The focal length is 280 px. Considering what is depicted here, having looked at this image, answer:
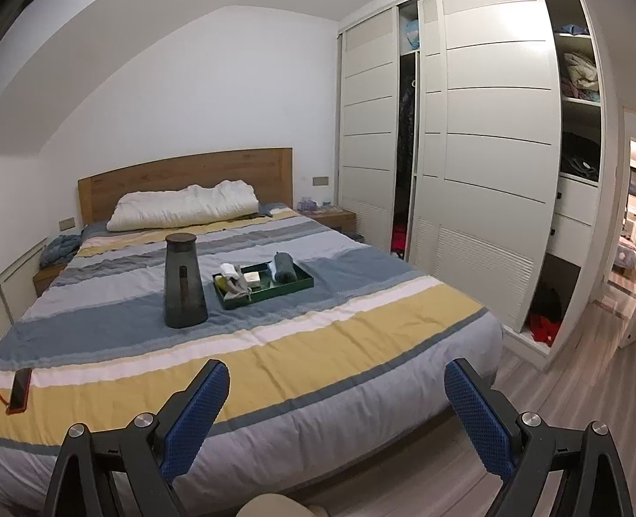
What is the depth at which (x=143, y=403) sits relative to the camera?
430 mm

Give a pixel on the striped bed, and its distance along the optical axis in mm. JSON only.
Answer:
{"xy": [287, 336], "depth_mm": 658}

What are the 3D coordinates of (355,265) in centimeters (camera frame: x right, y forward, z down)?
(13.7, 105.9, 2.5)

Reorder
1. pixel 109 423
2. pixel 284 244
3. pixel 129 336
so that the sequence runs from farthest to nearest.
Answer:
pixel 284 244, pixel 129 336, pixel 109 423

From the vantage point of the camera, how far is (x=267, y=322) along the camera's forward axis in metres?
0.711

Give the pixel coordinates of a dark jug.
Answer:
(184, 281)

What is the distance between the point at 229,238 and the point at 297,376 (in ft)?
3.112

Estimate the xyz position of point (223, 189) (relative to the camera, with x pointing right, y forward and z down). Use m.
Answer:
(-0.631, 1.826, -0.475)

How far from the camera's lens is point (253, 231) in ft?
4.692

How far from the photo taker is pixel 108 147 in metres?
1.572

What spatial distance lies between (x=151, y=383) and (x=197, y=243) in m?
0.881

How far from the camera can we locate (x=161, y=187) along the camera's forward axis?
188.6 cm

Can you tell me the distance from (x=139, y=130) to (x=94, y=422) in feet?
6.582

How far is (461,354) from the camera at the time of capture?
653 mm

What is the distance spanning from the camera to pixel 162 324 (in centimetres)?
67.7

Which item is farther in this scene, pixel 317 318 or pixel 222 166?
pixel 222 166

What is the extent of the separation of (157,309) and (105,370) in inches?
10.76

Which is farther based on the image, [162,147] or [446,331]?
[162,147]

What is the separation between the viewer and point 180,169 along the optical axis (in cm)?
190.7
